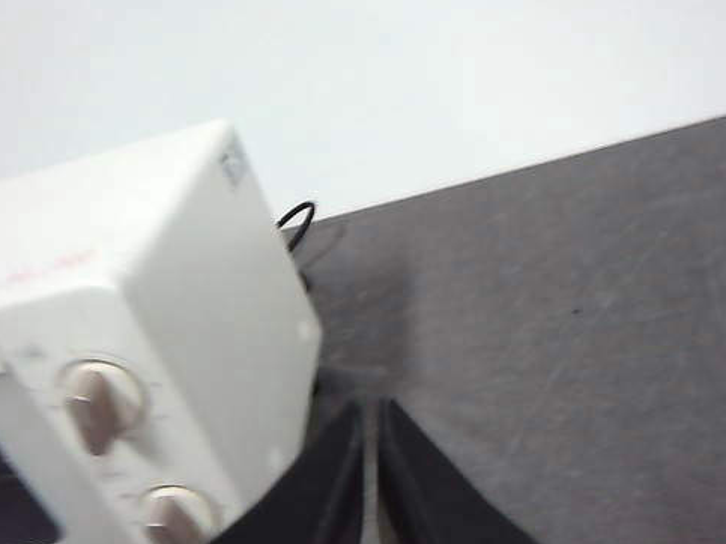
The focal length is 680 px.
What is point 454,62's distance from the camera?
27.18 inches

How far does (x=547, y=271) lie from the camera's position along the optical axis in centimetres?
54.9

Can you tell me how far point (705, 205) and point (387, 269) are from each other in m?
0.276

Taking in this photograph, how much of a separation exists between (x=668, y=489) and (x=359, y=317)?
28.5 cm

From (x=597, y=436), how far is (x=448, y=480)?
329 mm

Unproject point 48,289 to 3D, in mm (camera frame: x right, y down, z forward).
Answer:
(-123, 7, 268)

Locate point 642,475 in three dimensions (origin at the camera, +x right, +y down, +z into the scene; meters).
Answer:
(0.146, 0.107, 0.358)

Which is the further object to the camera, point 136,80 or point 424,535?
point 136,80

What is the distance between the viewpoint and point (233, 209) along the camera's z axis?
1.279ft

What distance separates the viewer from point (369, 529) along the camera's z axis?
0.383m

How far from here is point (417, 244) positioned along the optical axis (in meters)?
0.657

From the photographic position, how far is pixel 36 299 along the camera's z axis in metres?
0.268

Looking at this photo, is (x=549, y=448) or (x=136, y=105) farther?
(x=136, y=105)

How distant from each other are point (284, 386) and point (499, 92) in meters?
0.435

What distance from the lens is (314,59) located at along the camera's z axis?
0.697 meters

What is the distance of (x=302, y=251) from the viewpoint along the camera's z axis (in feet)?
2.365

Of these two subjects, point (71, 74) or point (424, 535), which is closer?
point (424, 535)

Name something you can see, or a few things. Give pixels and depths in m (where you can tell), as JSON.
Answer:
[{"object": "oven", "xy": [101, 353], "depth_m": 0.277}, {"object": "black cable", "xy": [305, 226]}, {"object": "knobs", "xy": [104, 404], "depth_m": 0.279}]
